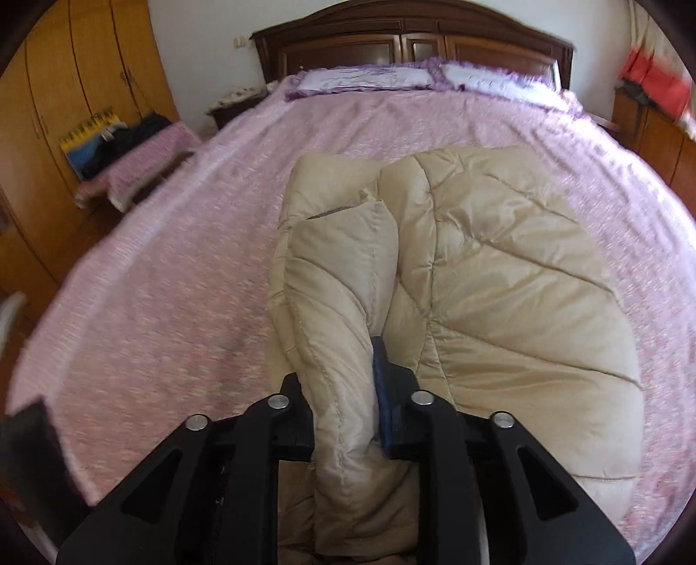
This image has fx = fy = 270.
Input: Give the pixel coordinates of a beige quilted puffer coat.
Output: (500, 278)
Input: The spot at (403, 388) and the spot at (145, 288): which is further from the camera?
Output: the spot at (145, 288)
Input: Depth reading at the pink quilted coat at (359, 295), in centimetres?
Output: There isn't a pink quilted coat in this view.
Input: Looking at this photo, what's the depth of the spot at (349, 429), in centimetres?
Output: 7.4 centimetres or so.
